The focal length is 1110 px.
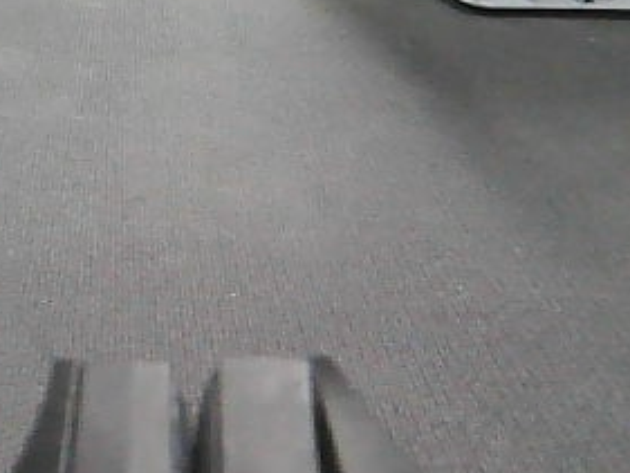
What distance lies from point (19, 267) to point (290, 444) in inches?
13.44

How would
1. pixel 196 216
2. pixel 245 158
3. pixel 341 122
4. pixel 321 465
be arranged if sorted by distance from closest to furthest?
pixel 321 465, pixel 196 216, pixel 245 158, pixel 341 122

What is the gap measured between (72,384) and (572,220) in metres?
0.437

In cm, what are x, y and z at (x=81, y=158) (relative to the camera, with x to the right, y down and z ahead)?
(-11.1, -3.7, 52.3)

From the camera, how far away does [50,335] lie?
39.1cm

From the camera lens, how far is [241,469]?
10.6cm

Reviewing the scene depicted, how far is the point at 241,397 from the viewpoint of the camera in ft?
0.369

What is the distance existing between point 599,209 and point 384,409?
0.687 ft

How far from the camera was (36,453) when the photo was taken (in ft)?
0.320

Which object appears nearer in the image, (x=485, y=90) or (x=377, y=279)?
(x=377, y=279)

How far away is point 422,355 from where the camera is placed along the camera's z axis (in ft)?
1.353

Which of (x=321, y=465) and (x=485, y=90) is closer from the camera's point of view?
(x=321, y=465)

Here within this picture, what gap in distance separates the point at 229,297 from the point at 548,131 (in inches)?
10.56

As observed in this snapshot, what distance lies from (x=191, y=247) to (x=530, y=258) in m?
0.145

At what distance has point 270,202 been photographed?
1.666ft

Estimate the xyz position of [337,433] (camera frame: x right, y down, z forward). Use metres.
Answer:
(0.002, 0.017, 0.102)

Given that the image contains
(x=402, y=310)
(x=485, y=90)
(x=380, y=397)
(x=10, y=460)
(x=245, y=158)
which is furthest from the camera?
(x=485, y=90)

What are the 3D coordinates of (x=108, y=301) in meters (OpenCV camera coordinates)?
(-0.077, 0.025, 0.416)

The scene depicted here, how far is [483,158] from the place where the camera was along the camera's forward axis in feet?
1.911

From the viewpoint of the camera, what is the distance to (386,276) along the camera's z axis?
46.1cm

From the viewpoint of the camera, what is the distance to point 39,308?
1.328ft

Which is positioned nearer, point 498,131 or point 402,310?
point 402,310

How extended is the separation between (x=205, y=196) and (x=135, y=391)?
40.3 cm
